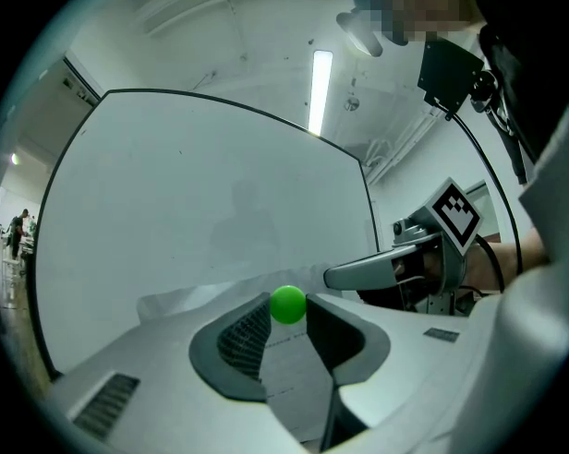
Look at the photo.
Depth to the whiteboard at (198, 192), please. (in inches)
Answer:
That's 11.0 inches.
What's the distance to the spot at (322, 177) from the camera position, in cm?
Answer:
That's 48.0 centimetres.
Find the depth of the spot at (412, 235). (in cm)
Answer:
Close to 12.8 centimetres.
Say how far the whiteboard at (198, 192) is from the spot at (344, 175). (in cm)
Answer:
roughly 54.5 centimetres
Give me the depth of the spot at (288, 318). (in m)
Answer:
About 0.101 metres from the camera.
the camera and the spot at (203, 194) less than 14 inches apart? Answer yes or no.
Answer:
yes
